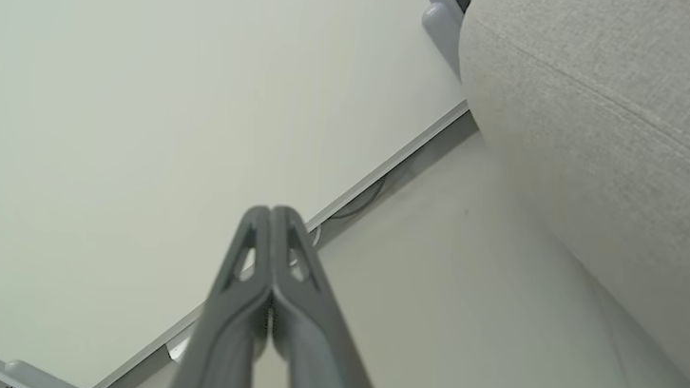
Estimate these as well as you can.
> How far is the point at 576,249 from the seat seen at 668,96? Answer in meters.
About 0.201 m
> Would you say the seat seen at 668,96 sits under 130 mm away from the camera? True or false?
False
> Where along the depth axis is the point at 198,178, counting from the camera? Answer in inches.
About 27.5 in
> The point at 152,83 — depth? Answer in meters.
About 0.608 m
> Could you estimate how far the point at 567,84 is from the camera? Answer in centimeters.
About 29.3 cm
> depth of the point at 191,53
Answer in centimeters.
About 60.4 cm
